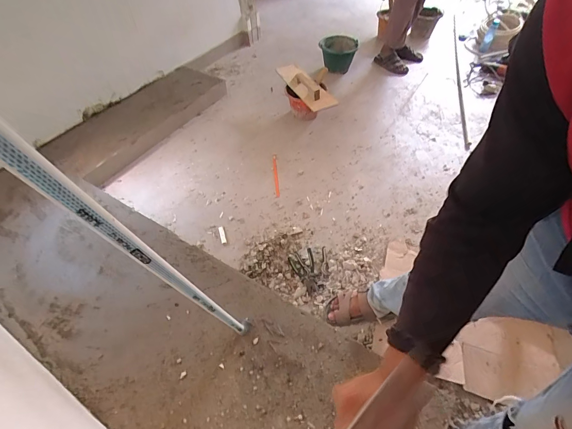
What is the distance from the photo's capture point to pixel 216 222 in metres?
1.397

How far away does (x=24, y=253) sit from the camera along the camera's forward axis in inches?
48.13

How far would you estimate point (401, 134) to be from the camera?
1.832 m

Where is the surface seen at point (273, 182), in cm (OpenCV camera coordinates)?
(-5.9, -15.7, 156.0)

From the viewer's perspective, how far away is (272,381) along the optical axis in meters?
0.909

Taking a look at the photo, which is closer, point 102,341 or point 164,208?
point 102,341

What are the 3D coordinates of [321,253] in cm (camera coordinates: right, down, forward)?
(14.5, 15.9, 128.8)

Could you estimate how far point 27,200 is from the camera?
1.368 metres

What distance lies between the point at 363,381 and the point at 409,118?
1.891 m

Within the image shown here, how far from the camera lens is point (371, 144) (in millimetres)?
1750

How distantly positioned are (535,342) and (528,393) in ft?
0.542

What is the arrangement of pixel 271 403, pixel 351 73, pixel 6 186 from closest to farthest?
1. pixel 271 403
2. pixel 6 186
3. pixel 351 73

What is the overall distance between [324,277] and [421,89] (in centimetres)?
168.4

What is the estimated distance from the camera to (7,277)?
3.837 feet

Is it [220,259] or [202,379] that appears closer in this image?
[202,379]

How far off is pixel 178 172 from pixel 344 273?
97.5 cm

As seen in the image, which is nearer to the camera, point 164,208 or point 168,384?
point 168,384

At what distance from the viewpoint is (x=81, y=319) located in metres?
1.056

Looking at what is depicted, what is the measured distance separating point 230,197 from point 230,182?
97 millimetres

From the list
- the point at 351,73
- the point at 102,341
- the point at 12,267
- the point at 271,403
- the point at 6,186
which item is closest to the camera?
the point at 271,403

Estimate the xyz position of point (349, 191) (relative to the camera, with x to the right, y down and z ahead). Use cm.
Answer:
(30.2, -11.0, 152.8)

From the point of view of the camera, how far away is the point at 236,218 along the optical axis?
1.409m

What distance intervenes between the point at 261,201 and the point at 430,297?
114.6cm
